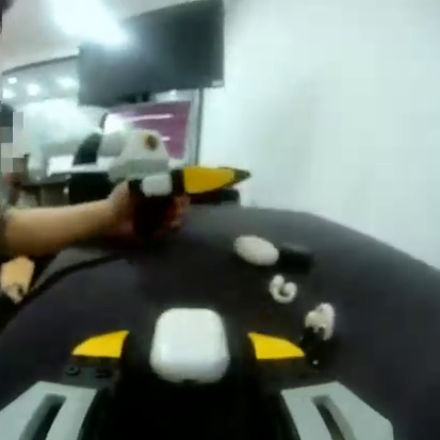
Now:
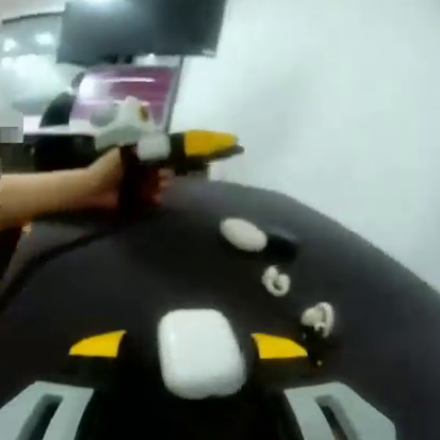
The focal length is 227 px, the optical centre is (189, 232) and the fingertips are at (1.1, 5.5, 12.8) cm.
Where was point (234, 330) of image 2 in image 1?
[224, 323]
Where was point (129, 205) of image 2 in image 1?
[145, 231]
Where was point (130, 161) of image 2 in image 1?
[137, 191]
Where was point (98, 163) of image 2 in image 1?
[112, 195]
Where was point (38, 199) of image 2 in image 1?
[63, 228]
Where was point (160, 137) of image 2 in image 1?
[165, 167]
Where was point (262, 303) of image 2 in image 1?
[272, 314]
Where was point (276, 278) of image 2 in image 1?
[282, 286]
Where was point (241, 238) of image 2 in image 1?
[253, 253]
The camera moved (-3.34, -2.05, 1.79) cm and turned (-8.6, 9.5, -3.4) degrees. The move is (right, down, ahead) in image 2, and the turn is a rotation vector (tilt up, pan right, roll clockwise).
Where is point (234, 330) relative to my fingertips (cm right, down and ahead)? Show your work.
Match in image 1: (224, 323)
Lens distortion: large, but it has little effect on this depth
Corrected for the turn = (224, 323) rotated by (8.6, -9.5, 3.4) degrees = (181, 285)
Shift in x = 181 - 234 = -53 px
Pixels from centre = 181 - 189 = -8 px
Depth = (focal length · move right - pixels from centre · move ahead) / shift = (227 · (-3.34) - (-8) · 1.79) / (-53) = (-758.18 - (-14.32)) / (-53) = -743.86 / (-53) = 14.0 cm
Right of the camera ≈ 3.0 cm
Down from the camera ≈ 6.6 cm
From the fingertips = (right, down, depth) - fingertips = (3.0, 6.6, 14.0) - (1.1, 5.5, 12.8) = (1.9, 1.1, 1.2) cm
Between the fingers? maybe
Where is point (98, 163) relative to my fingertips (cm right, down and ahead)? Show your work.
Match in image 1: (112, 195)
Lens distortion: too large to triangulate
Estimated depth ≈ 25.7 cm
Right of the camera ≈ -11.3 cm
Down from the camera ≈ -8.6 cm
From the fingertips = (right, down, depth) - fingertips = (-11.3, -8.6, 25.7) - (1.1, 5.5, 12.8) = (-12.4, -14.1, 12.9) cm
Between the fingers? no
